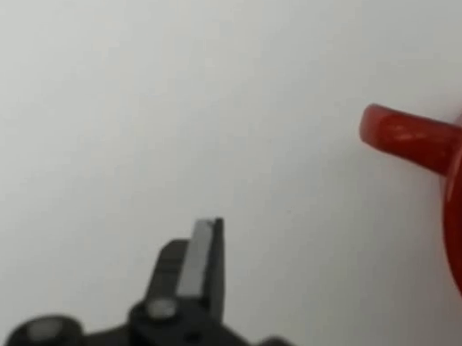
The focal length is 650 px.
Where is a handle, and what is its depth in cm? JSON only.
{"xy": [410, 135], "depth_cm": 18.0}
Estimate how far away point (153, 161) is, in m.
0.260
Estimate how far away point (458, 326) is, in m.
0.246
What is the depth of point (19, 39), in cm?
26.4
